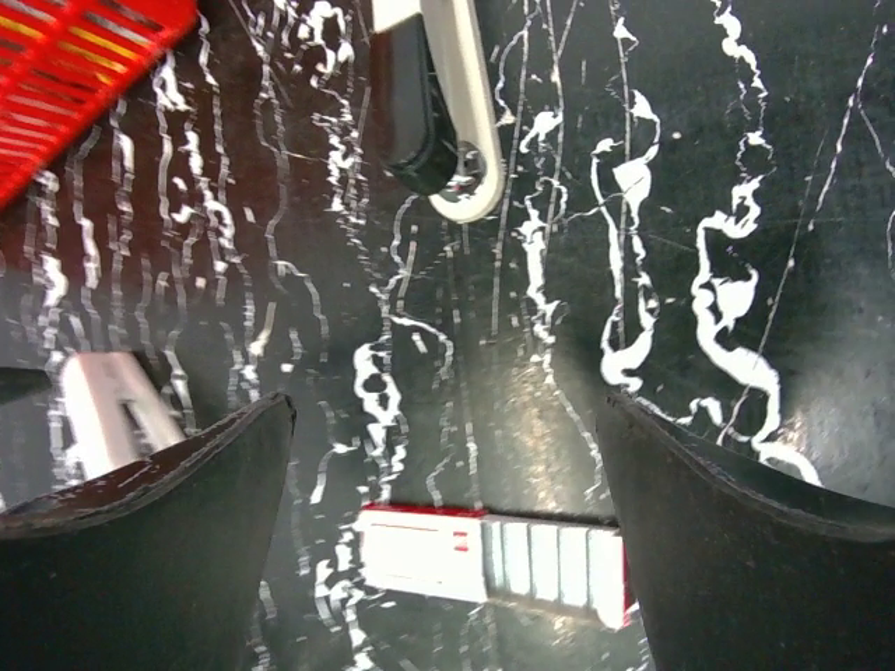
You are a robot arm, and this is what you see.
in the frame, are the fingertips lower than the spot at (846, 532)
no
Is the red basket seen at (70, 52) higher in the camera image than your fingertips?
yes
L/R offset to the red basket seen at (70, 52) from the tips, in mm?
left by 224 mm
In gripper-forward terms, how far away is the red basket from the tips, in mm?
257 mm
